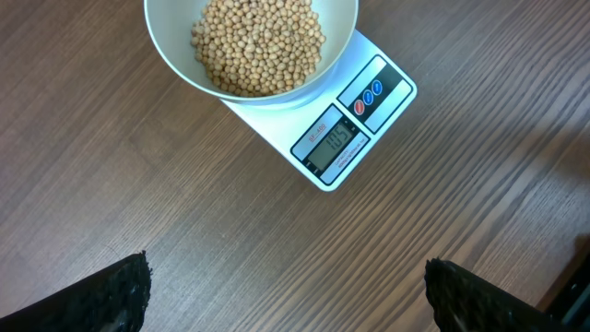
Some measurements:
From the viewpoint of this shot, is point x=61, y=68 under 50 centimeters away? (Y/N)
Y
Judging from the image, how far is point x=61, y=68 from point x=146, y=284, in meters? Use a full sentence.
The real-world distance between point x=61, y=68 and point x=146, y=284 is approximately 0.354 meters.
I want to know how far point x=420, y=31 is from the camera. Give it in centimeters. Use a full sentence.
Point x=420, y=31 has a depth from the camera of 33.9 centimeters.
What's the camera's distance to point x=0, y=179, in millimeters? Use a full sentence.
The z-distance from the camera to point x=0, y=179 is 319 millimeters.
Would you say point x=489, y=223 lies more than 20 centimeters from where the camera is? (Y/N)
Y
